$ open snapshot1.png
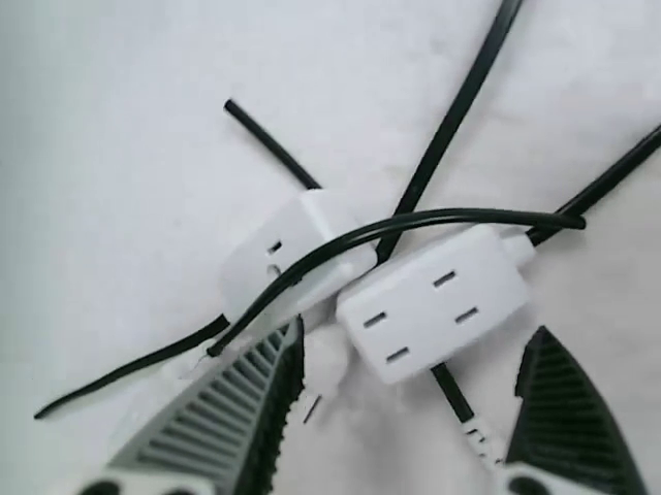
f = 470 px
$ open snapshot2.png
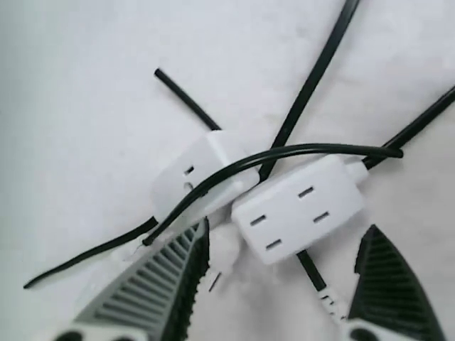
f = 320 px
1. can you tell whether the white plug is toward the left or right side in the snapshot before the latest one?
right
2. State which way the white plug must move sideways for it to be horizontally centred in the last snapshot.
left
